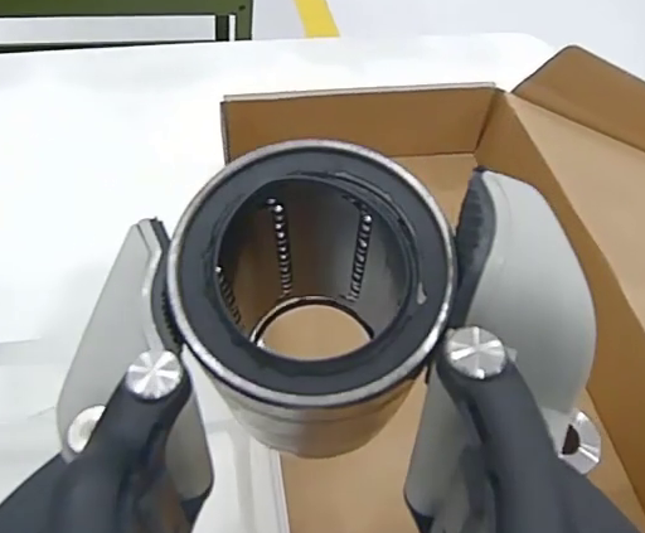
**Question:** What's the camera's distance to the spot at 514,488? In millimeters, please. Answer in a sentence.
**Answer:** The camera sees the spot at 514,488 at a depth of 74 mm.

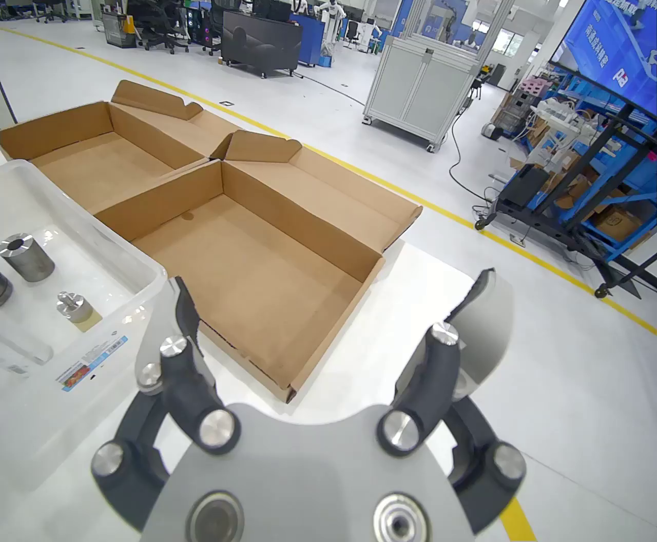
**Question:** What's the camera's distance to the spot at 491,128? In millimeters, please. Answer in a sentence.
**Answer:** The camera sees the spot at 491,128 at a depth of 3462 mm.

